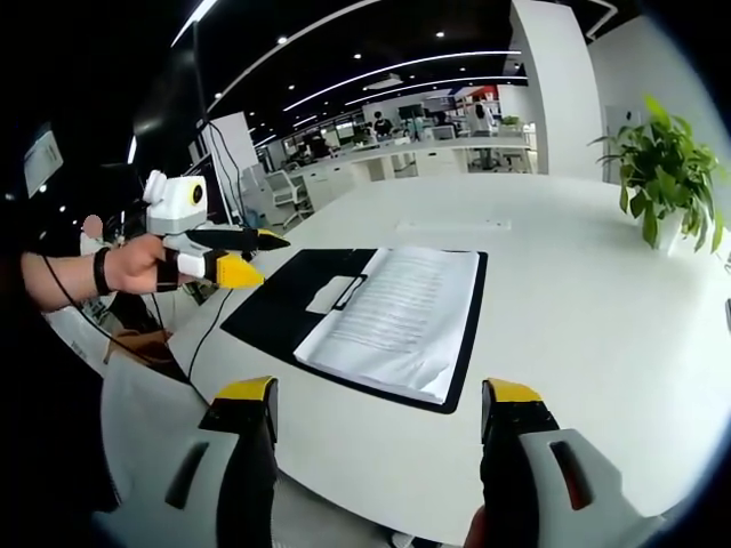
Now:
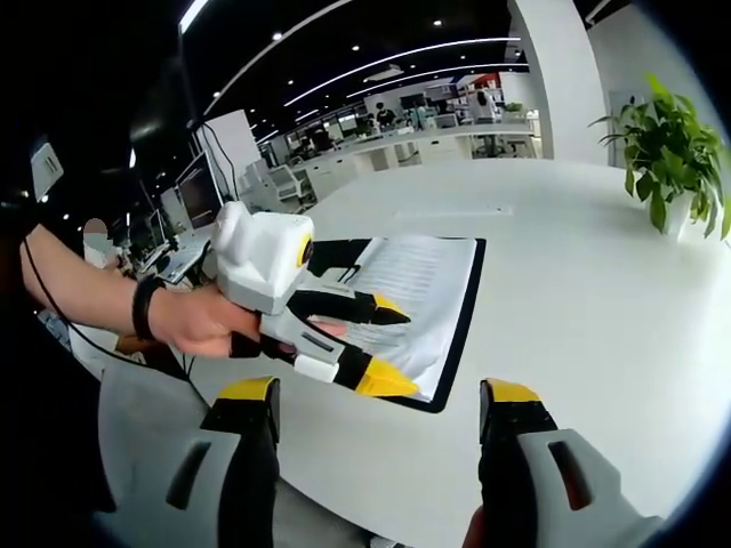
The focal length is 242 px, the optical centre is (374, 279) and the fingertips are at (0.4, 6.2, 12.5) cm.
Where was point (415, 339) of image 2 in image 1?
[426, 346]
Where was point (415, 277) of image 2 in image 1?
[422, 288]
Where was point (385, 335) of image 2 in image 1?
[397, 342]
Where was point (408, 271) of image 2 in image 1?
[415, 281]
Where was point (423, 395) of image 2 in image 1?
[435, 398]
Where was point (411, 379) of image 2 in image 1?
[425, 383]
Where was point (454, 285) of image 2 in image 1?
[459, 296]
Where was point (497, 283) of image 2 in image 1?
[498, 294]
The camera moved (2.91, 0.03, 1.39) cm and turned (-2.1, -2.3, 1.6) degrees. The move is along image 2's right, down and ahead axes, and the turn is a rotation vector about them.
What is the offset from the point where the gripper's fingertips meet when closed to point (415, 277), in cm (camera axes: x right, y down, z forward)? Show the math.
Same point in image 1: (422, 288)
Lens distortion: small
With the camera's turn undone = (422, 288) rotated by (2.1, 2.3, -1.6) degrees = (432, 278)
Disparity in x = 432 - 415 = 17 px
Pixels from centre = 432 - 374 = 58 px
Depth = (focal length * move right - pixels from centre * move ahead) / disparity = (242 * 2.91 - 58 * 1.39) / 17 = (704.22 - 80.62) / 17 = 623.6 / 17 = 36.7 cm
Right of the camera = (x - centre x) * depth / focal length = (415 - 374) * 36.7 / 242 = 6.2 cm
Down from the camera = (y - centre y) * depth / focal length = (277 - 279) * 36.7 / 242 = -0.3 cm
Offset = (right, down, depth) - fingertips = (6.2, -0.3, 36.7) - (0.4, 6.2, 12.5) = (5.8, -6.5, 24.2) cm
Between the fingers? no
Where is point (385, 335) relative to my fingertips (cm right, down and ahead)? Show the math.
Same point in image 1: (397, 342)
Lens distortion: small
With the camera's turn undone = (397, 342) rotated by (2.1, 2.3, -1.6) degrees = (408, 332)
Disparity in x = 408 - 385 = 23 px
Pixels from centre = 408 - 374 = 34 px
Depth = (focal length * move right - pixels from centre * move ahead) / disparity = (242 * 2.91 - 34 * 1.39) / 23 = (704.22 - 47.26) / 23 = 656.96 / 23 = 28.6 cm
Right of the camera ≈ 1.3 cm
Down from the camera ≈ 6.8 cm
Offset = (right, down, depth) - fingertips = (1.3, 6.8, 28.6) - (0.4, 6.2, 12.5) = (0.9, 0.6, 16.1) cm
Between the fingers? no
